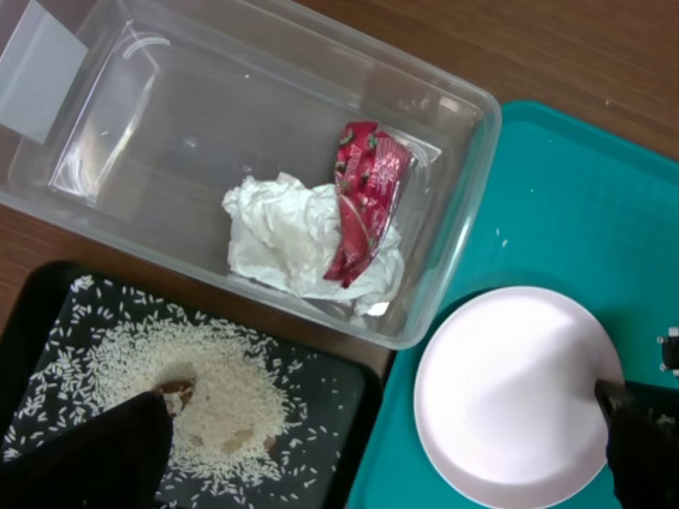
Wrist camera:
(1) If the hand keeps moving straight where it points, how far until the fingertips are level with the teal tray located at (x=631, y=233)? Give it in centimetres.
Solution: 32.5 cm
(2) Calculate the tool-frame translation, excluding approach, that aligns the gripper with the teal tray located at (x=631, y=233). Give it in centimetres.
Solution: 22.5 cm right, 9.8 cm down
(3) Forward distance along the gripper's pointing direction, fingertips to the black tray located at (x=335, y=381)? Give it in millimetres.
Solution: 227 mm
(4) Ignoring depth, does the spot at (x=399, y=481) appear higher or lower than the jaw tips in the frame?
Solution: lower
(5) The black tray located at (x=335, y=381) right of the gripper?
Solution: no
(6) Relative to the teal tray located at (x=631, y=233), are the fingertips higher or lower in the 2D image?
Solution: lower
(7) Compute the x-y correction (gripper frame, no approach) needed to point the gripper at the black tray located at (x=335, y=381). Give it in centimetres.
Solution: 4.6 cm left, 19.0 cm down
